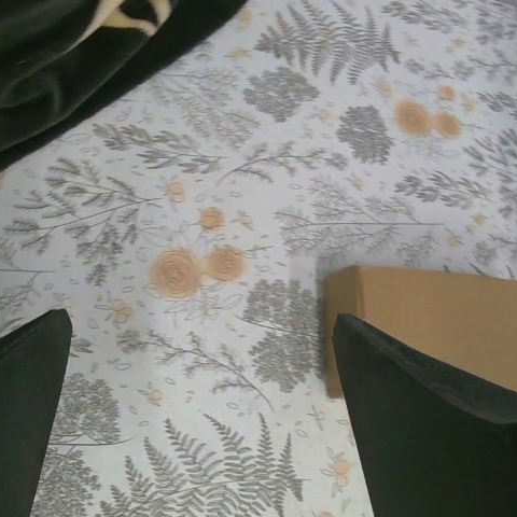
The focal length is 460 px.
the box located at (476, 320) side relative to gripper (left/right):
right
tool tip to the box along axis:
5 in
